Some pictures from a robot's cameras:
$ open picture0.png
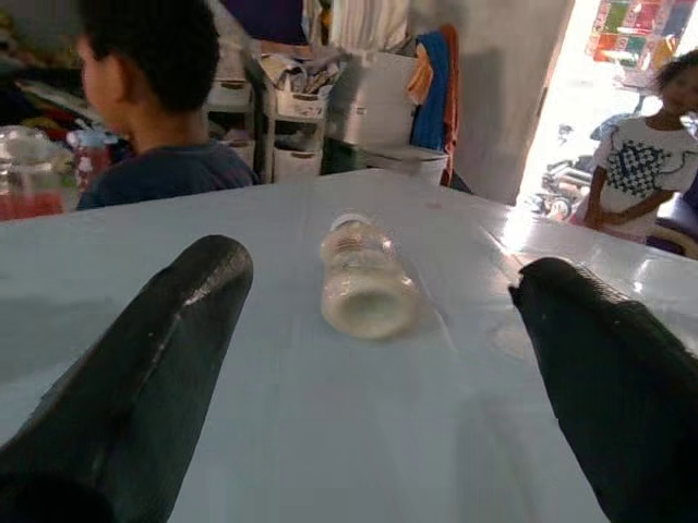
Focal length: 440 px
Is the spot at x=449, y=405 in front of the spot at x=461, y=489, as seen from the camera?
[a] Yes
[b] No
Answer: b
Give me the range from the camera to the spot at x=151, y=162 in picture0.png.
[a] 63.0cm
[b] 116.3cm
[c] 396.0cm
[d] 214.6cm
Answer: a
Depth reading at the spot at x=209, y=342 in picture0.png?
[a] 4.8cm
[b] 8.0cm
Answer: b
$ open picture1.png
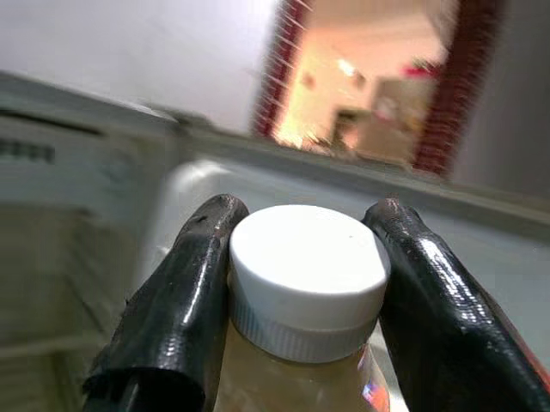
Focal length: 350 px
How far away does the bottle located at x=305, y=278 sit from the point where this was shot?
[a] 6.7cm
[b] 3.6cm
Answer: a
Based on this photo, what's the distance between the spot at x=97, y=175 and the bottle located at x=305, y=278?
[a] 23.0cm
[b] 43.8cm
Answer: b
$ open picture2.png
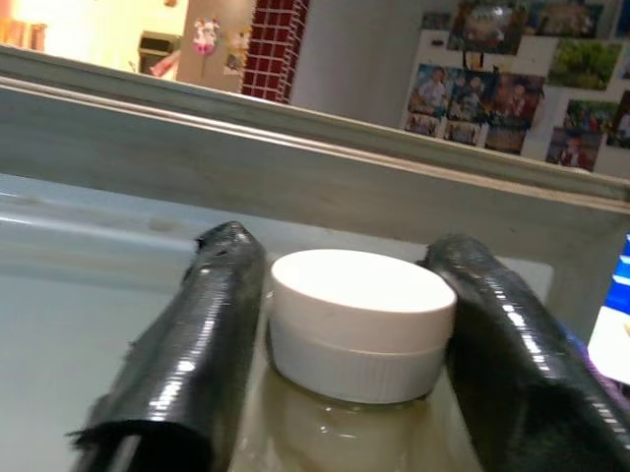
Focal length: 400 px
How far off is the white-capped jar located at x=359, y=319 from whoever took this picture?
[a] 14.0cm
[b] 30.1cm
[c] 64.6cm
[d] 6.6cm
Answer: d
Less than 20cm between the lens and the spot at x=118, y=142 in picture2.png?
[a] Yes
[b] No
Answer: a
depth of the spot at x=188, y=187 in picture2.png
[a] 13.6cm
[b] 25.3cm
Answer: a
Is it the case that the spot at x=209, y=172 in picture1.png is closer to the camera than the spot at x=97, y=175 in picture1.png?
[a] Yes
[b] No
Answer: a
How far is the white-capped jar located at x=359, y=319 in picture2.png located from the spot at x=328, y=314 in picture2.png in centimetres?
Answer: 0.5cm
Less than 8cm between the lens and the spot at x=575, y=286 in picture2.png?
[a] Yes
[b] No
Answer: b
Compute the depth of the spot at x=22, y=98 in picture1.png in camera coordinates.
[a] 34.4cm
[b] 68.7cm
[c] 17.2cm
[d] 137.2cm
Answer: a
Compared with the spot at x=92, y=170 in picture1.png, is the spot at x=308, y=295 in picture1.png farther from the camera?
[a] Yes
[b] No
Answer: b
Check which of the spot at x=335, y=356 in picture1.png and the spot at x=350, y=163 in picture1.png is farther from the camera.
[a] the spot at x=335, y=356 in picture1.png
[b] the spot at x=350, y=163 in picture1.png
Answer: b
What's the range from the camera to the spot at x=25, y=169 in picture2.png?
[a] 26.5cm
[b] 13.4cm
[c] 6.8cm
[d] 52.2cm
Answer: b
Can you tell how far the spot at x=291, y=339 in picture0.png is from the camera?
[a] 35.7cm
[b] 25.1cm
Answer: b
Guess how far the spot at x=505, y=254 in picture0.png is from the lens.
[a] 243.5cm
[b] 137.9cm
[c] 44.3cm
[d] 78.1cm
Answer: c
